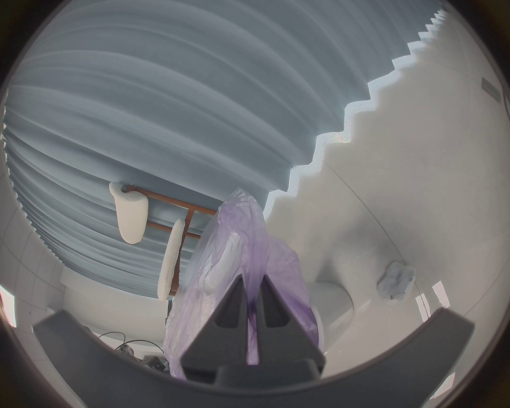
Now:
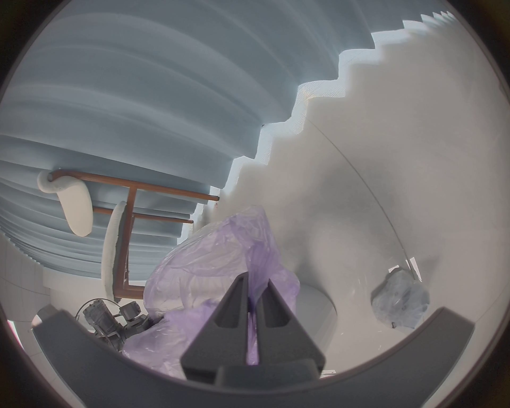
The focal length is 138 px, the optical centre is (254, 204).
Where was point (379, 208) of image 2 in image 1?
[375, 220]
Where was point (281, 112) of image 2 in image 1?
[304, 158]
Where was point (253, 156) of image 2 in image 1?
[285, 190]
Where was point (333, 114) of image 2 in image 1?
[342, 158]
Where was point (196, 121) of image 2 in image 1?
[248, 165]
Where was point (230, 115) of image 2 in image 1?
[270, 161]
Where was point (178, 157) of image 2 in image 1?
[229, 189]
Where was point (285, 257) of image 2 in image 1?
[311, 264]
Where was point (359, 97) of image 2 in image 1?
[359, 143]
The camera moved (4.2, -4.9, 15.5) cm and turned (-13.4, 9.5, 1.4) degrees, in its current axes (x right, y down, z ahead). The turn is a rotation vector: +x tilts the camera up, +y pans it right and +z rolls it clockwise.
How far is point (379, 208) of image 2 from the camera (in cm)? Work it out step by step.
Same point in image 1: (375, 220)
Lens distortion: too large to triangulate
Depth by eye ≈ 21.3 cm
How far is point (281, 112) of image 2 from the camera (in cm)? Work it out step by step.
Same point in image 1: (304, 158)
Lens distortion: too large to triangulate
Depth by eye ≈ 36.7 cm
